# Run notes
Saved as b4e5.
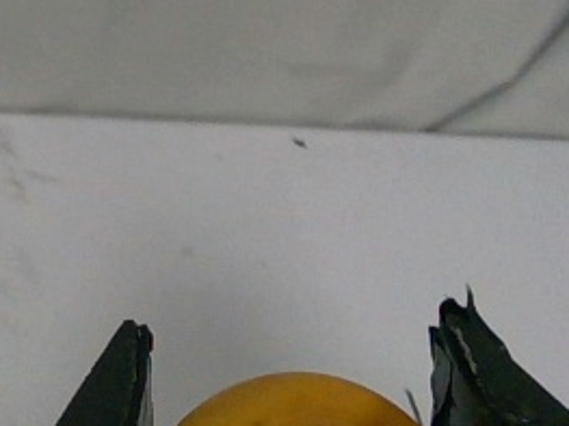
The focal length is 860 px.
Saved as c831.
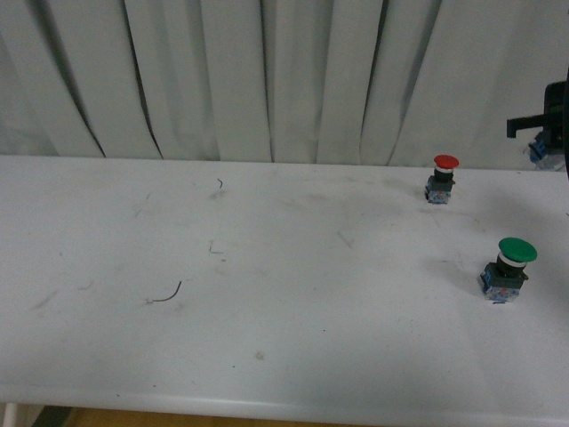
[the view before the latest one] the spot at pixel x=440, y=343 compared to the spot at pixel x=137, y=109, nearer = The spot at pixel x=440, y=343
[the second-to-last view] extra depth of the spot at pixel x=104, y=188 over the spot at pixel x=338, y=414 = 28.2 cm
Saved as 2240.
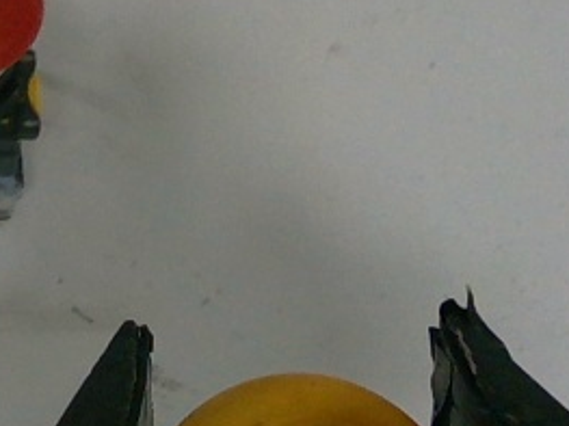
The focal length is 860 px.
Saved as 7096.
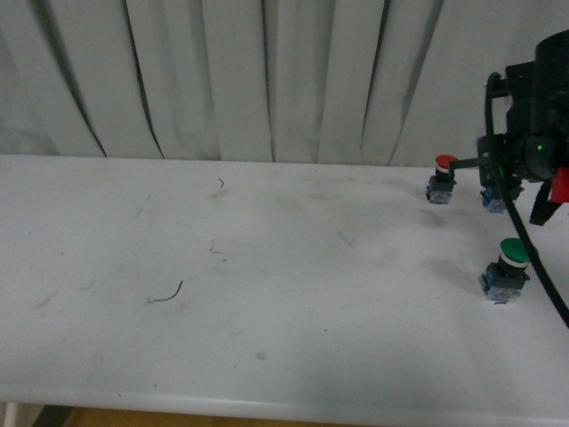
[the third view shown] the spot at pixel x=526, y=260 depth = 26.5 cm
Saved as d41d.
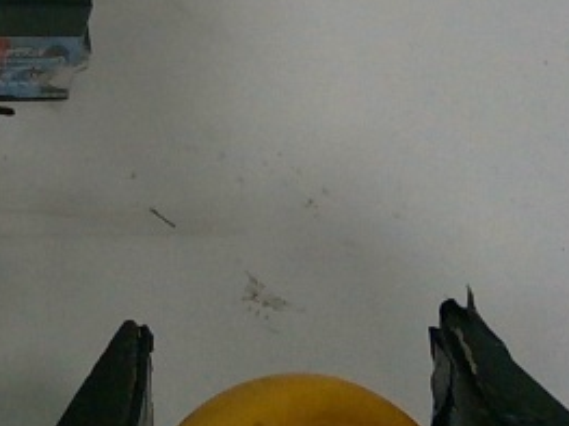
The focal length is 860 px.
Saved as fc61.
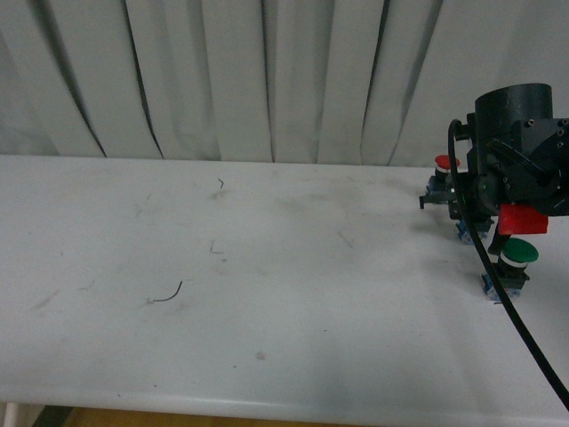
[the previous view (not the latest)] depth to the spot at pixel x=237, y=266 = 17.2 cm
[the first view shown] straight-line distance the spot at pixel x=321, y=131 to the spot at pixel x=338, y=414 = 35.4 cm
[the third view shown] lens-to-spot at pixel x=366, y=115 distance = 26.9 cm
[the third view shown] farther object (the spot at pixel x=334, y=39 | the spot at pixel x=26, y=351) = The spot at pixel x=334, y=39
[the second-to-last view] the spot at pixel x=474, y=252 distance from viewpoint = 19.4 cm
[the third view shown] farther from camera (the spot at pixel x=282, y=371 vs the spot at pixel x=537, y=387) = The spot at pixel x=282, y=371
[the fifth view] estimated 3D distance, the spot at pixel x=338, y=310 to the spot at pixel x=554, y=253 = 5.6 cm
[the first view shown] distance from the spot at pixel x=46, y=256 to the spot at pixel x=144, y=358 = 25.9 cm
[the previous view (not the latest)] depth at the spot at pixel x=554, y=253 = 20.1 cm
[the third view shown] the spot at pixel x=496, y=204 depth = 27.1 cm
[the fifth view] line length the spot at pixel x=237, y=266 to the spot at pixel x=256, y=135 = 3.0 cm
